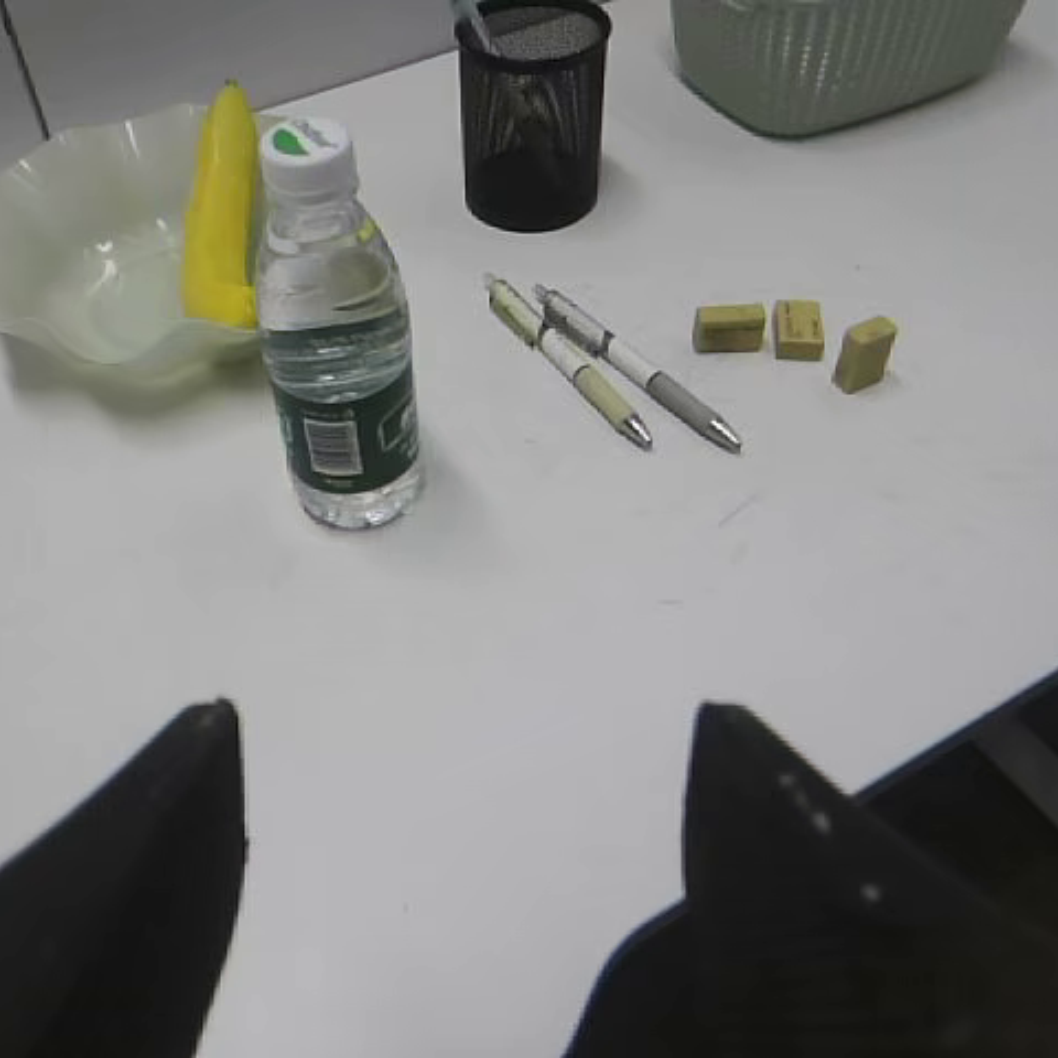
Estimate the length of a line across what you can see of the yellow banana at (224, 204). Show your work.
Physical size: about 3.2 cm
Opposite edges: (191, 204), (252, 205)
Size in the image = sqrt((252 - 191)^2 + (205 - 204)^2) = 61 px
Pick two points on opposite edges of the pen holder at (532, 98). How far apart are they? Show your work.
Physical size: about 7.4 cm
Opposite edges: (461, 115), (600, 115)
Size in the image = 600 - 461 = 139 px
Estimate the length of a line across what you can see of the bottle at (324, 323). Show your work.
Physical size: about 5.4 cm
Opposite edges: (263, 333), (406, 311)
Size in the image = sqrt((406 - 263)^2 + (333 - 311)^2) = 145 px
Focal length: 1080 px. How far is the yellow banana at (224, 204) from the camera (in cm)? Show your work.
Distance = focal length * physical size / size in the image = 1080 * 3.2 / 61 = 56.7 cm
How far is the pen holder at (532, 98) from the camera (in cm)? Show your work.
Distance = focal length * physical size / size in the image = 1080 * 7.4 / 139 = 57.5 cm
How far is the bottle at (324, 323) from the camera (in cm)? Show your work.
Distance = focal length * physical size / size in the image = 1080 * 5.4 / 145 = 40.2 cm
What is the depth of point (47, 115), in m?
0.671
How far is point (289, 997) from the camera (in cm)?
34.0
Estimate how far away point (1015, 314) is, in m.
0.542
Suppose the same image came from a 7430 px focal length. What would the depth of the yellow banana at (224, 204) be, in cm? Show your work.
Distance = focal length * physical size / size in the image = 7430 * 3.2 / 61 = 389.8 cm
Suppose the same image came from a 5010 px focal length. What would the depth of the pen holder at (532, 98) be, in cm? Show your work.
Distance = focal length * physical size / size in the image = 5010 * 7.4 / 139 = 266.7 cm
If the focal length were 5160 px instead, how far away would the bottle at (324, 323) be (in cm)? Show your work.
Distance = focal length * physical size / size in the image = 5160 * 5.4 / 145 = 192.2 cm
